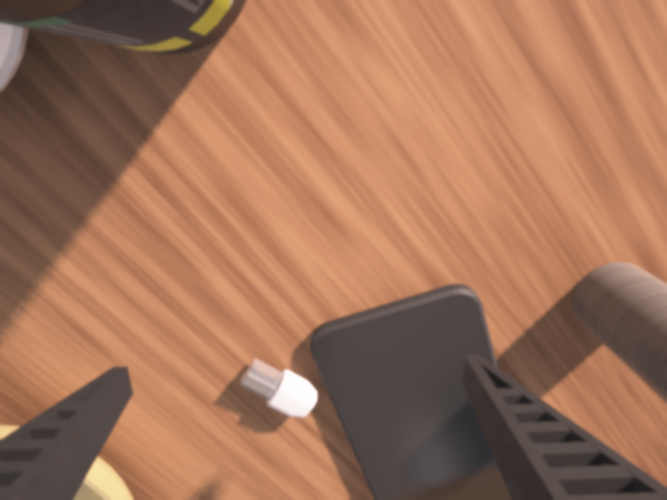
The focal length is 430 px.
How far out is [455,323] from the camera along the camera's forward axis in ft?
0.59

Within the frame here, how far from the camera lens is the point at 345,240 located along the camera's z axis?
0.18m

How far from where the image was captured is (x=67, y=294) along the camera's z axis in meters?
0.18

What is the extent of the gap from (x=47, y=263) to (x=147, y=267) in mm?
42

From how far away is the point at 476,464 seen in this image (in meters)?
0.21

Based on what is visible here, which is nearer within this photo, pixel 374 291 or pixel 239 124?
pixel 239 124

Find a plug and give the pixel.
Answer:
(280, 388)

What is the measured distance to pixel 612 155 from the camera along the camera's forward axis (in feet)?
0.54

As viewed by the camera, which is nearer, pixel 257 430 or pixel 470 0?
pixel 470 0

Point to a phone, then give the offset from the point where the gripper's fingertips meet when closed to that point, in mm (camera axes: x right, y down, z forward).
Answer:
(412, 395), offset (46, 31, 76)

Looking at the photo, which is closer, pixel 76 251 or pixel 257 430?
pixel 76 251

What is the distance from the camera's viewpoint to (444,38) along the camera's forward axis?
15.0 centimetres

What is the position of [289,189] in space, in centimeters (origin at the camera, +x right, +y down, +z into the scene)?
(-1.7, -2.4, 16.9)

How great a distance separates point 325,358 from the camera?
0.19 metres

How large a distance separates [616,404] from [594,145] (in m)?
0.13

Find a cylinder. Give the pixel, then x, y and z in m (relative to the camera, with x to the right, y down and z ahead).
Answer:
(628, 318), at (0.105, 0.024, 0.153)

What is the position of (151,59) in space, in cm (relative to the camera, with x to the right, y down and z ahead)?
(-6.5, -6.8, 15.2)

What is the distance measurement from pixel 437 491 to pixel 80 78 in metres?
0.24

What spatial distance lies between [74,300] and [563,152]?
210 mm

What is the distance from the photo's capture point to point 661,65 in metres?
0.15
